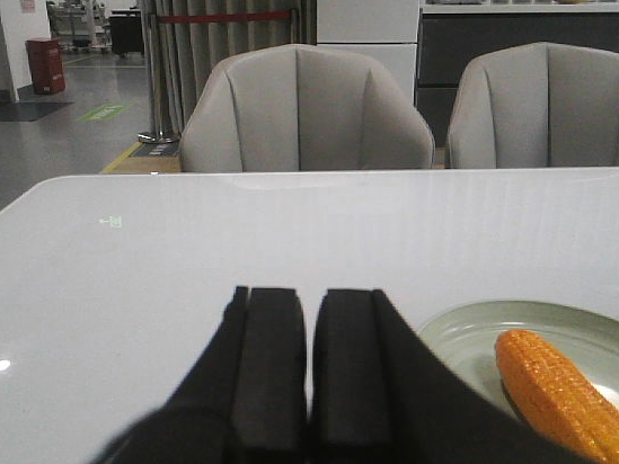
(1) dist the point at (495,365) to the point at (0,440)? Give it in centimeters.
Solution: Approx. 33.7 centimeters.
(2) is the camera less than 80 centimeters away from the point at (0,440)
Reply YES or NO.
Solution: YES.
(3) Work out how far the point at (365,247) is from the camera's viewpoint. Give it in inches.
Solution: Approx. 24.2 inches.
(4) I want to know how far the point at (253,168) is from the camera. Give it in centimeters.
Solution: Approx. 109.2 centimeters.
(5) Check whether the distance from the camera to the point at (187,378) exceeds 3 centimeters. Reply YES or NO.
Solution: YES.
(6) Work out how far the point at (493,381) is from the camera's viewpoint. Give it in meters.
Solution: Approx. 0.397 meters.
